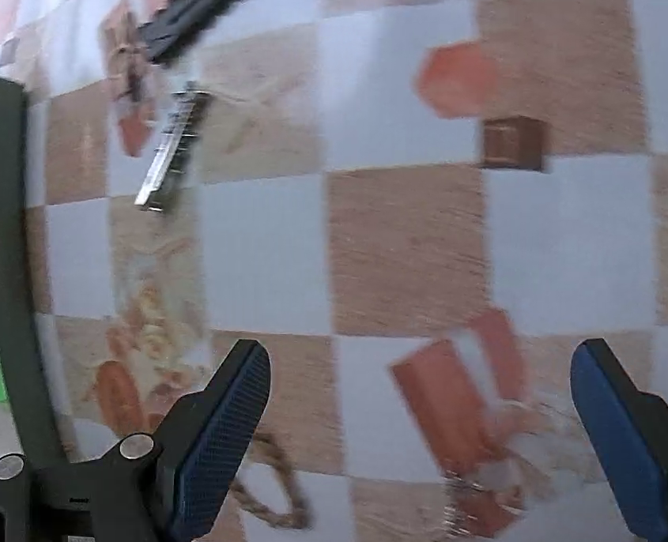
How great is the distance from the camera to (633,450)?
0.068m

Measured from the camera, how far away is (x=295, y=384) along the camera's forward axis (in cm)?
21.0

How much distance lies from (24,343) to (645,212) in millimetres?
348

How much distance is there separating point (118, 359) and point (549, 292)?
0.223 m

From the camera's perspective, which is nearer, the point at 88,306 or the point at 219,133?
the point at 219,133

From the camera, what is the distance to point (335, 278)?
0.197 m

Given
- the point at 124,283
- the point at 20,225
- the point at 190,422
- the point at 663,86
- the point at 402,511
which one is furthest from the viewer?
the point at 20,225

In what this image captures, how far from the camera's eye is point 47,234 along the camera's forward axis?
0.875ft

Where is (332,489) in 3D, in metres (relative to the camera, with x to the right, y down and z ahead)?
(-0.004, 0.102, 0.211)

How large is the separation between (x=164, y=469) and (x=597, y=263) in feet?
0.509

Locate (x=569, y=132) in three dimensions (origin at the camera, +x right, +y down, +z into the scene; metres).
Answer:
(0.085, -0.050, 0.157)

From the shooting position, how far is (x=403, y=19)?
17.5 cm

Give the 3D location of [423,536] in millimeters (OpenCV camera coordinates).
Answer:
(36, 123, 197)

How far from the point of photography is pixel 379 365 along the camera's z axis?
19.5 cm

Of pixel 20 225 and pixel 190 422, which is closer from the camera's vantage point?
pixel 190 422

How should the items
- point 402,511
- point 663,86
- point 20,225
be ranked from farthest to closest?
point 20,225, point 402,511, point 663,86

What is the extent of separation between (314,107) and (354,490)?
0.168 m

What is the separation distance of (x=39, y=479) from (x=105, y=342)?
199 millimetres

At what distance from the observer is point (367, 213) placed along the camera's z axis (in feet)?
0.621

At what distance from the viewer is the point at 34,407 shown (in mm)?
271

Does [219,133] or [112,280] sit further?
[112,280]

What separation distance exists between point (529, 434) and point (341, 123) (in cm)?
14.7

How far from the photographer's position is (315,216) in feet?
0.649
